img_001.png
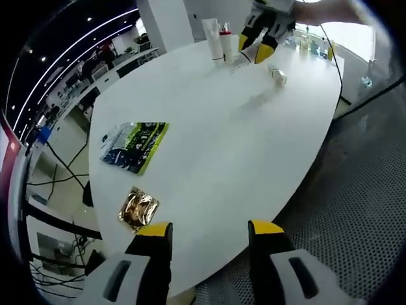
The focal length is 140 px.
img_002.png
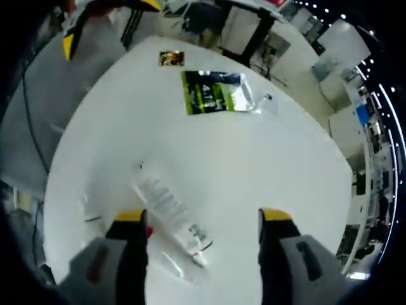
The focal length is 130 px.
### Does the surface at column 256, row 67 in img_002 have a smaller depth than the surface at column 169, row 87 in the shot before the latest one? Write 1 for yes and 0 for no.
0

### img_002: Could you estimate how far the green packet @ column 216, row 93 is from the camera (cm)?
24.8 cm

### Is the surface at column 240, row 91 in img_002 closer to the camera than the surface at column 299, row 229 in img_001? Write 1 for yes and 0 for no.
0

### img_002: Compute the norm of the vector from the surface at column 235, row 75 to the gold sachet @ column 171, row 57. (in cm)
15.9 cm

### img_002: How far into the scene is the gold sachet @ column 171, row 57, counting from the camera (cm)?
25.3 cm

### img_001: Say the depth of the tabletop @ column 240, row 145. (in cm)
20.1 cm

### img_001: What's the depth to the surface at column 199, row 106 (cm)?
28.1 cm

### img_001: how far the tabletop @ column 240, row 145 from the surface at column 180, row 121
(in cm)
13.1 cm

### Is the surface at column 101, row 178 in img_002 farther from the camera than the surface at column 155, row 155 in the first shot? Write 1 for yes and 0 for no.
0

